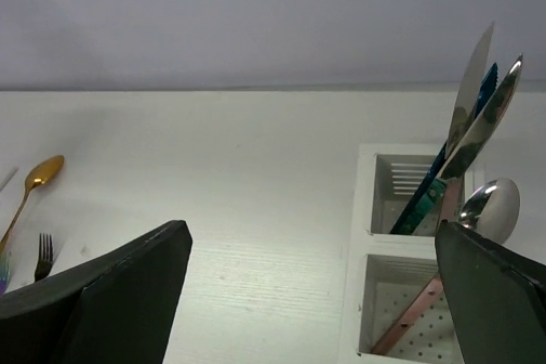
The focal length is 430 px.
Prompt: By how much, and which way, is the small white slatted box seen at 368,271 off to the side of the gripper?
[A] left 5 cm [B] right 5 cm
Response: [B] right 5 cm

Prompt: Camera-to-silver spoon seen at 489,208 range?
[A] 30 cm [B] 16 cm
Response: [A] 30 cm

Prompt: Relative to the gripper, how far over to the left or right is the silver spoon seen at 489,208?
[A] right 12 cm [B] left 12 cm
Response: [A] right 12 cm

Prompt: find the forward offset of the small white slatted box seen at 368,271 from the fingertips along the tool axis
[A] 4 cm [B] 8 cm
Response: [B] 8 cm

